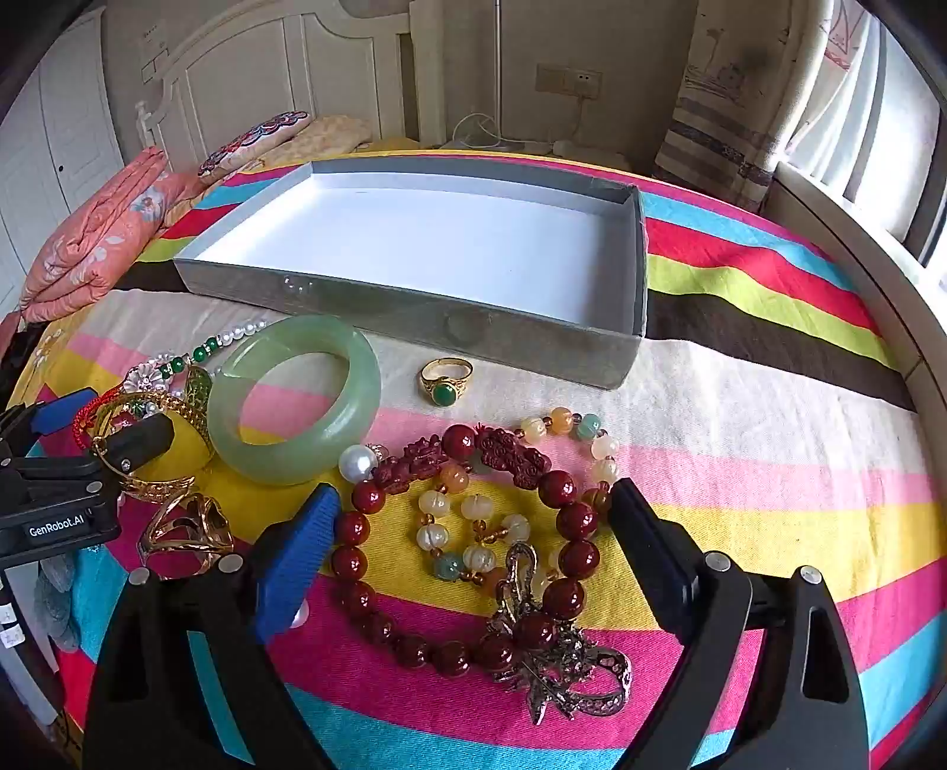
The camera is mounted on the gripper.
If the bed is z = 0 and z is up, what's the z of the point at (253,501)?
The point at (253,501) is 0.0cm above the bed.
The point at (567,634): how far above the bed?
The point at (567,634) is 1.7cm above the bed.
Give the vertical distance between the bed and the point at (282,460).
Relative to the bed, the height of the point at (282,460) is 1.6cm.
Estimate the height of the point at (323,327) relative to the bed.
Relative to the bed, the height of the point at (323,327) is 1.8cm.
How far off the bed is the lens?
The camera is 11.9cm above the bed.
